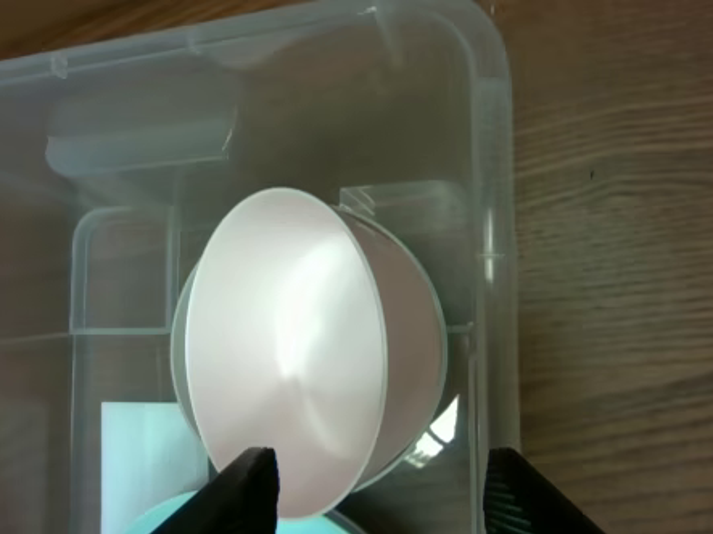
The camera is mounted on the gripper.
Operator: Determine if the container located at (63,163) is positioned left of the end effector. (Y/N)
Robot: Y
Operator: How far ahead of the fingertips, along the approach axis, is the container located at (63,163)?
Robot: 13.9 centimeters
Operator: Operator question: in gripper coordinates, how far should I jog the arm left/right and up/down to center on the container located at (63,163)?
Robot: 12.6 centimeters to the left / 3.0 centimeters up
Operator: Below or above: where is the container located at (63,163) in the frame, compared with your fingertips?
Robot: above
